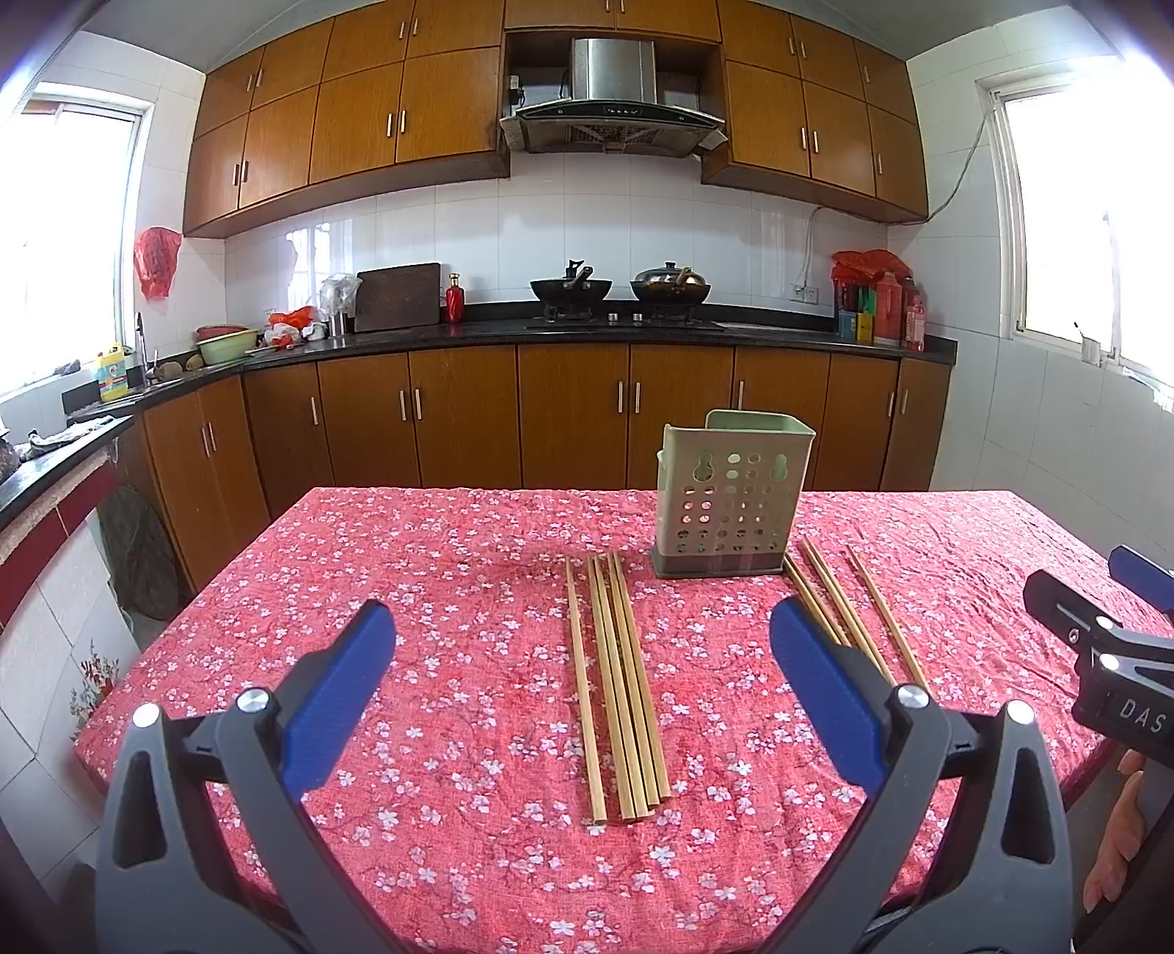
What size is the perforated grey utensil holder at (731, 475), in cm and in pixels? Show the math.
Actual size ≈ 15.7 cm
Opposite edges: (728, 576), (738, 411)
Size in the image = √((738 − 728)² + (576 − 411)²) = 165 px
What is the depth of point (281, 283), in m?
1.781
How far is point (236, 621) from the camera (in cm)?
30.3
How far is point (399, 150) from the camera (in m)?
1.306
